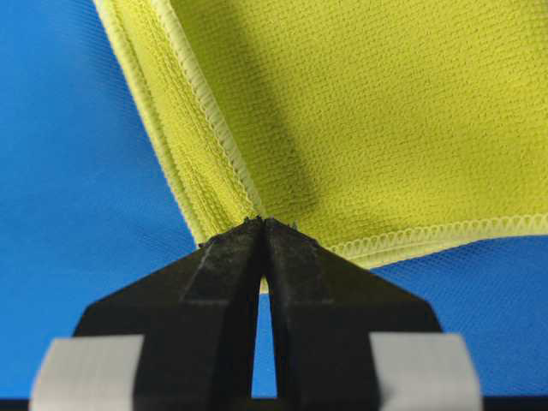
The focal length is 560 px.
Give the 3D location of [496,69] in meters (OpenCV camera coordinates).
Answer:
(0.067, -0.043, 0.166)

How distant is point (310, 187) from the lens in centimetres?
17.7

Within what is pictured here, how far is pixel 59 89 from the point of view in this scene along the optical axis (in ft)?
0.597

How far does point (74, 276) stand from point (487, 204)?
14.6cm

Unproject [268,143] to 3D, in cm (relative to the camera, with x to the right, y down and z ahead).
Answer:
(-0.1, -2.2, 17.6)

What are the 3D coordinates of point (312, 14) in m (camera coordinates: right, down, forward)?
(0.013, -0.060, 0.168)

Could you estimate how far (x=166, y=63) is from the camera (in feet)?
0.558

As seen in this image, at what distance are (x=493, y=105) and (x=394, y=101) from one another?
30 millimetres

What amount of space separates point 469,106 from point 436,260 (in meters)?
0.052

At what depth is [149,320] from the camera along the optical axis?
7.8 cm

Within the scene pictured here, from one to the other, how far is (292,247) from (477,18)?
9.6 cm

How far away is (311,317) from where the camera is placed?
80 mm

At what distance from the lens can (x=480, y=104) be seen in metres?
0.168

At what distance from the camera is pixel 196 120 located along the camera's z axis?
171 mm

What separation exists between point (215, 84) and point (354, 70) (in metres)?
0.043

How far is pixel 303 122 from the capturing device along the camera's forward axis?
17.4cm

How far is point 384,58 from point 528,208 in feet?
0.209

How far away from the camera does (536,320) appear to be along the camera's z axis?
0.181 meters
